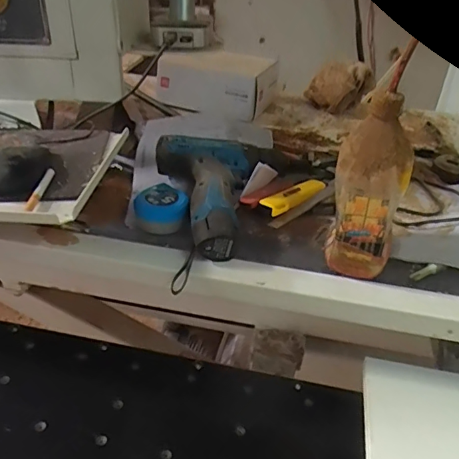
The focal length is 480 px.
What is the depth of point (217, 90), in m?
0.850
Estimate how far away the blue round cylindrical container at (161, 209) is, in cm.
59.4
